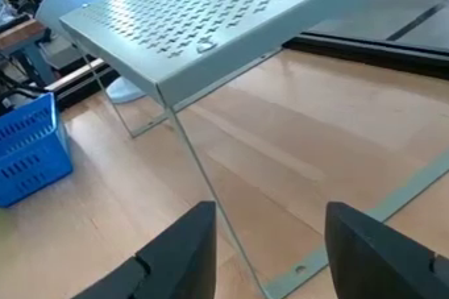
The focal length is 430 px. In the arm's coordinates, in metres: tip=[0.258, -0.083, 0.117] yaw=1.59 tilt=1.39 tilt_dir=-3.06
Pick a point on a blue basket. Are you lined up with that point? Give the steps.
Blue basket: at (17, 158)
Where the gripper would land if lowered vertically: below the picture
Gap right in the picture ≈ -0.287 m
Gap up in the picture ≈ 0.296 m
Picture right, in the arm's axes = (cos(yaw), sin(yaw)) = (cos(1.59), sin(1.59)) = (-0.019, 1.000)
Picture up, in the arm's axes = (-sin(yaw), cos(yaw)) = (-1.000, -0.019)
Move = gap right · picture right + gap up · picture up = -0.287 · (-0.019, 1.000) + 0.296 · (-1.000, -0.019) = (-0.291, -0.293) m
Target = tip + move = (0.258, -0.083) + (-0.291, -0.293) = (-0.033, -0.376) m
Length of the move = √((-0.291)² + (-0.293)²) = 0.413 m
Lined up (within 0.02 m)? 0.413 ≥ 0.02, so no
